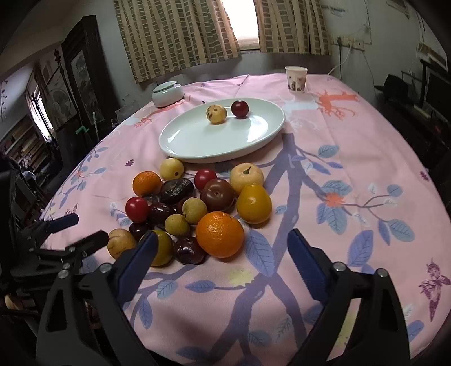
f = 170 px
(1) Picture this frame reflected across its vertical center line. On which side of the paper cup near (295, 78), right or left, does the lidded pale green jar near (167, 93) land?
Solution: Right.
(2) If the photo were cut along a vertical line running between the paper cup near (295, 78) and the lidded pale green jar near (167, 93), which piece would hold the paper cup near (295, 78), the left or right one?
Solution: Right.
